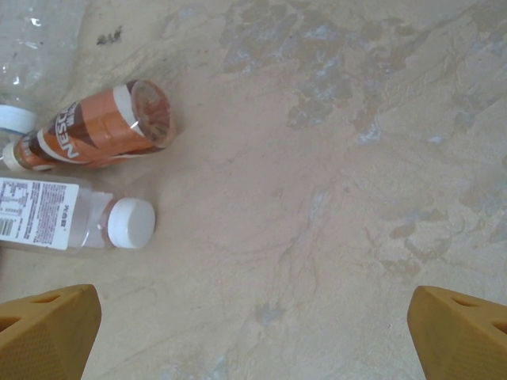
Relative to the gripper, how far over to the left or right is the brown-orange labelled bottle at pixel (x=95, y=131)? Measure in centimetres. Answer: It comes to 12.0 cm to the left.
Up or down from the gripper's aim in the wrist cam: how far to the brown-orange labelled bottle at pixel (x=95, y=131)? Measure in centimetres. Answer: 0.6 cm up in the tool frame.
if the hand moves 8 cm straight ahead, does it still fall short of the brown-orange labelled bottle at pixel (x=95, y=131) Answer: Yes.
